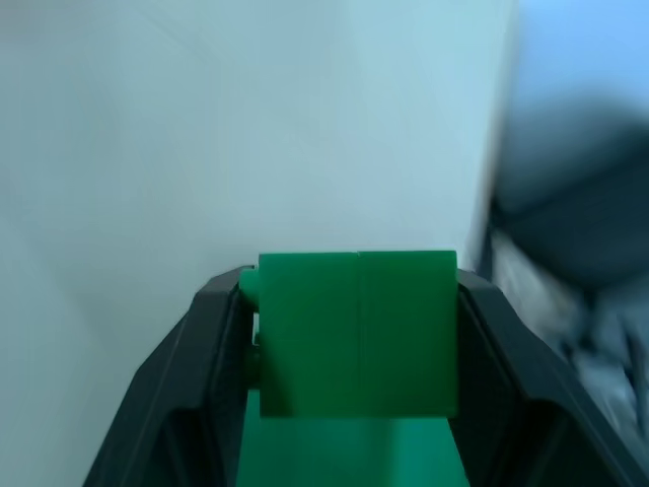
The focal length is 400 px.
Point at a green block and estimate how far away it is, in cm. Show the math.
Pixel: (357, 327)
Endpoints: (259, 336), (454, 333)
Span in the image = √((454 − 259)² + (336 − 333)²) = 195 px
Actual span ≈ 3.8 cm
Depth = focal length × actual span ÷ span in the image = 400 × 3.8 ÷ 195 = 7.8 cm
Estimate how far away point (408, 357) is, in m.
0.077
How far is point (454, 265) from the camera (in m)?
0.078
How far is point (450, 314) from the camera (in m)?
0.078
